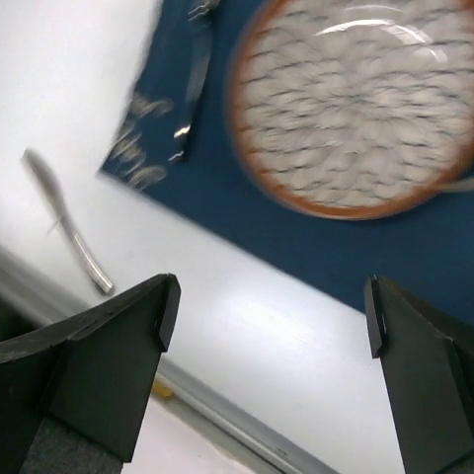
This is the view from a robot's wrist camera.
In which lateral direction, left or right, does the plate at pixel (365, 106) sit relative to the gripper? Easy: right.
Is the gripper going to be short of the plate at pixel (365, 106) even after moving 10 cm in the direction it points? Yes
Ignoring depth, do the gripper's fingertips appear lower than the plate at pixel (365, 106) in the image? Yes.
